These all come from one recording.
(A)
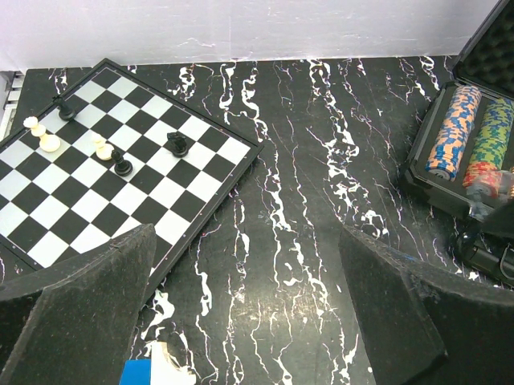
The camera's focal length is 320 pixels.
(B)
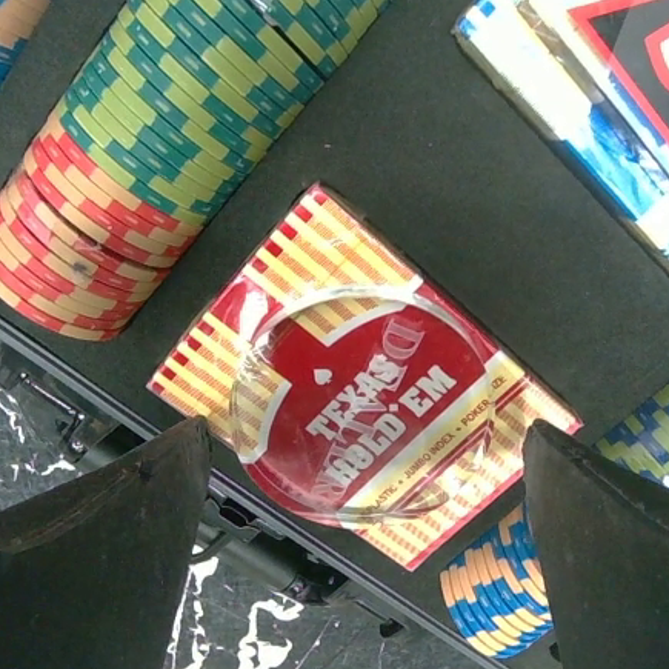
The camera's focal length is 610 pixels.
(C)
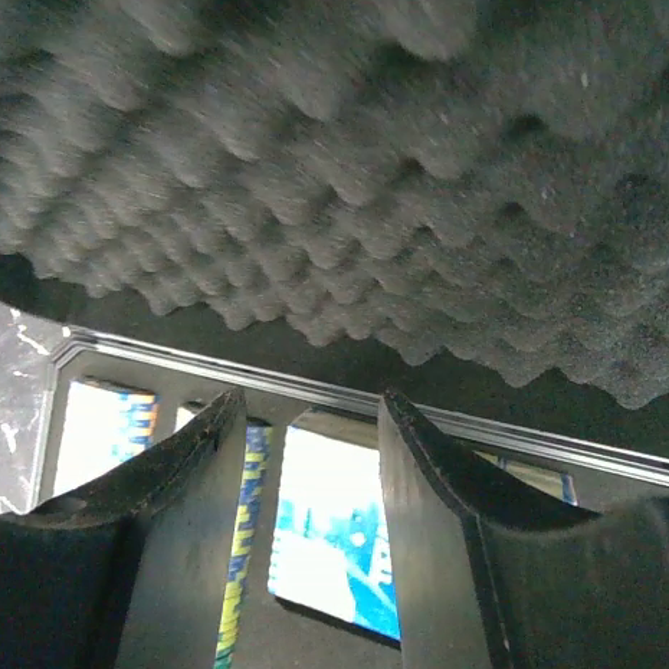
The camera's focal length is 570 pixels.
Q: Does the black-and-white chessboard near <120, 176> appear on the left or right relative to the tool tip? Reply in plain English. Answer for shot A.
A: Left for the black-and-white chessboard near <120, 176>.
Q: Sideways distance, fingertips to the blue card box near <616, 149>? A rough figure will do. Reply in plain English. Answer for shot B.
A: For the blue card box near <616, 149>: 53 millimetres right.
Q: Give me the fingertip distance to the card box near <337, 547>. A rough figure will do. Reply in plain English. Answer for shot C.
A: About 70 millimetres from the card box near <337, 547>.
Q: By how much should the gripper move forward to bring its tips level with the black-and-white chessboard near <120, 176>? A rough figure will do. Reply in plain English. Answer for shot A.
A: That'd be 214 millimetres.
